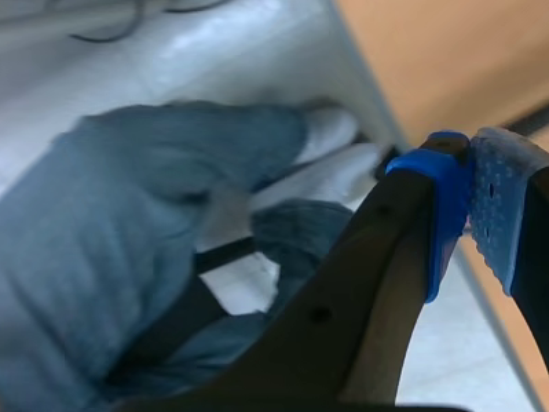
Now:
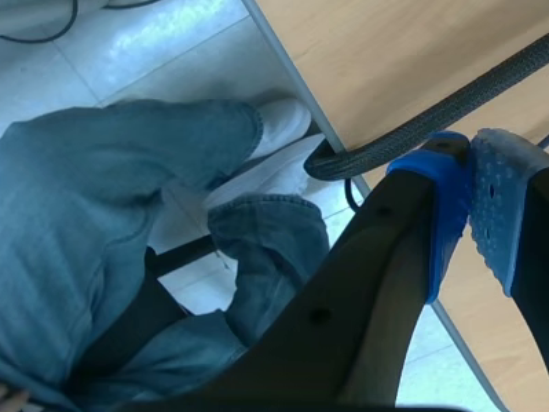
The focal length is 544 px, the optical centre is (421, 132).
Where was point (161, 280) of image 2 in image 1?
[202, 278]
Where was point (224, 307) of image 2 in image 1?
[264, 309]
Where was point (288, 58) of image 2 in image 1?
[367, 67]
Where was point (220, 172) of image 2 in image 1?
[265, 176]
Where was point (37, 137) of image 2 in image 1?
[105, 131]
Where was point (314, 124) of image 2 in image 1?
[360, 133]
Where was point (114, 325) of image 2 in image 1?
[160, 319]
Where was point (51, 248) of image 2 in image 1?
[110, 239]
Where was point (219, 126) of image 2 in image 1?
[269, 130]
